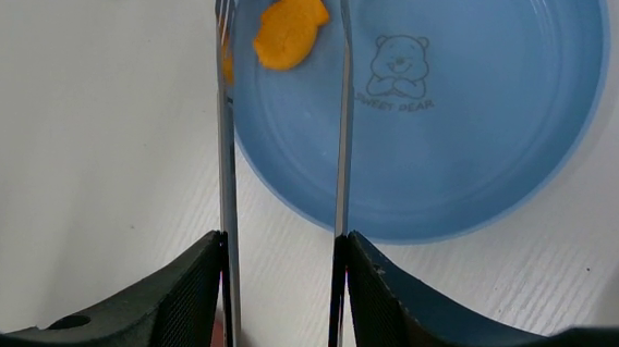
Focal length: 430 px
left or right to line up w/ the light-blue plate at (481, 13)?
right
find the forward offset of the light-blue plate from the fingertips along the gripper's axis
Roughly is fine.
approx. 14 cm
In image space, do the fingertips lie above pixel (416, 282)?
yes
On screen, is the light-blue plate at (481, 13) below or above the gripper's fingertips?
above
